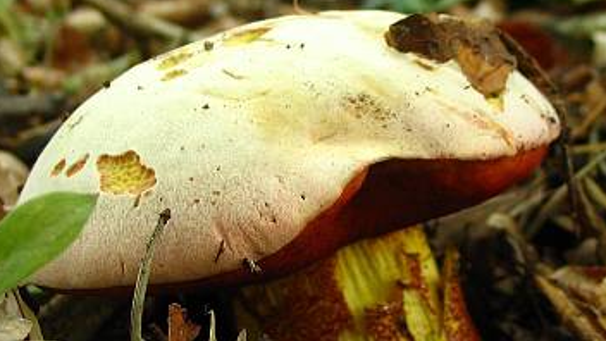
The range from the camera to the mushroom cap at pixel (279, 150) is 26cm.
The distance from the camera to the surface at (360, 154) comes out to 25cm.
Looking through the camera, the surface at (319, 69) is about 27cm away.
